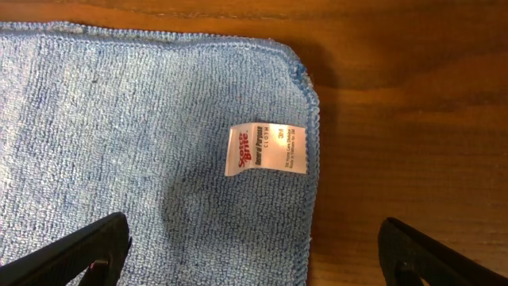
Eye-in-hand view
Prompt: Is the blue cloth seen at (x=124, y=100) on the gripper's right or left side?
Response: left

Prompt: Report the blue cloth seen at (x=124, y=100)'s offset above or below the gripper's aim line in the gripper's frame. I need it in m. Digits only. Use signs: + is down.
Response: -0.038

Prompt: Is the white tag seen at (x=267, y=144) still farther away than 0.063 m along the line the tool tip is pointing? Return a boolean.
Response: False

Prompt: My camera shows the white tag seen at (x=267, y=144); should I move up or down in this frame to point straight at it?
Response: up

